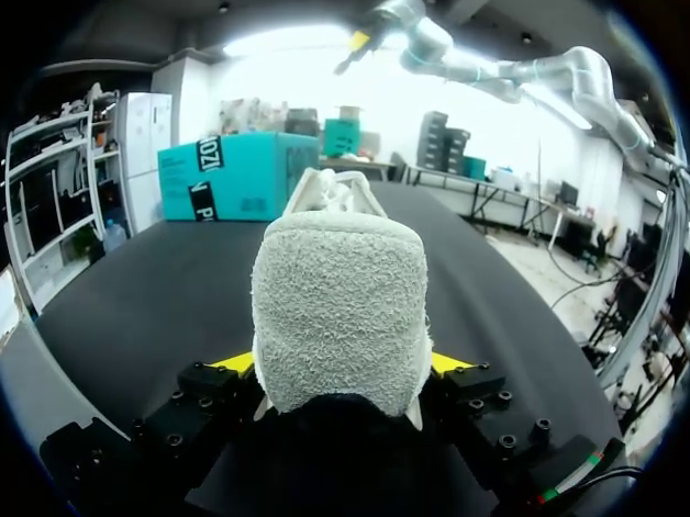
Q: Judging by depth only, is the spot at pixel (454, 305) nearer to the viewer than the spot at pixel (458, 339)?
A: No.
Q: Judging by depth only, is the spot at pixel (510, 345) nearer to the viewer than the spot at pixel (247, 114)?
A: Yes.
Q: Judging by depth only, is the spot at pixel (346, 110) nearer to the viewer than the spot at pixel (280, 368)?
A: No.
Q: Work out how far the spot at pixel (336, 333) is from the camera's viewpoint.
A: Roughly 0.062 m.
